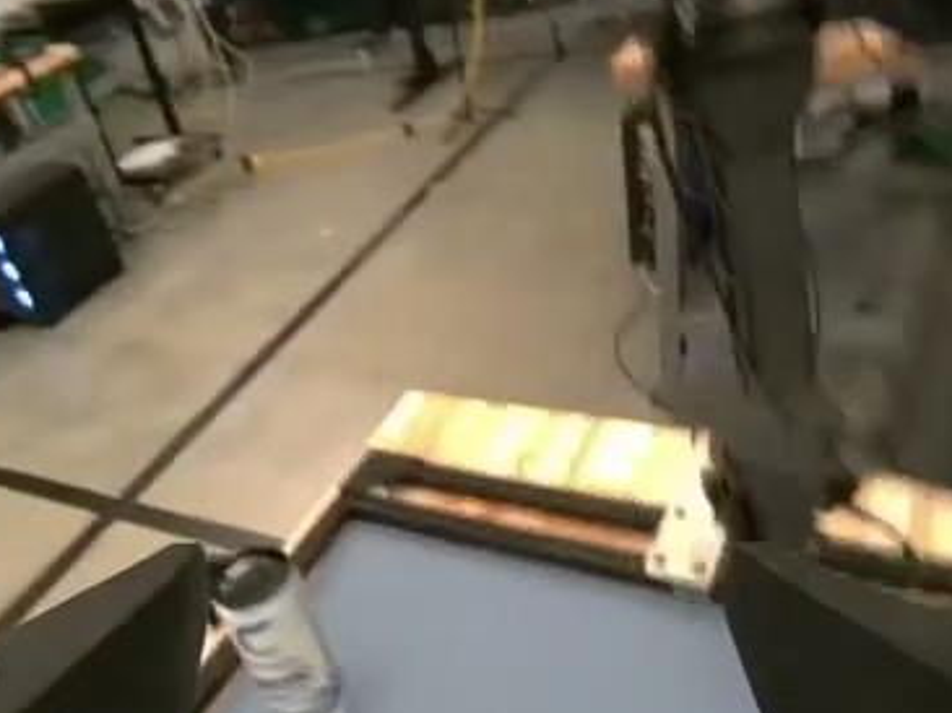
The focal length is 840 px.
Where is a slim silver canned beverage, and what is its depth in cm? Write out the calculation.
Location: (264, 612)
Opposite edges: (245, 666), (317, 630)
Apparent size = √((317 - 245)² + (666 - 630)²) = 80 px
Physical size ≈ 5.2 cm
Distance = focal length × physical size / apparent size = 840 × 5.2 / 80 = 54.6 cm
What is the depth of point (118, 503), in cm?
230.3
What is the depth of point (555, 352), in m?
2.390
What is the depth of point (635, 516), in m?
0.698
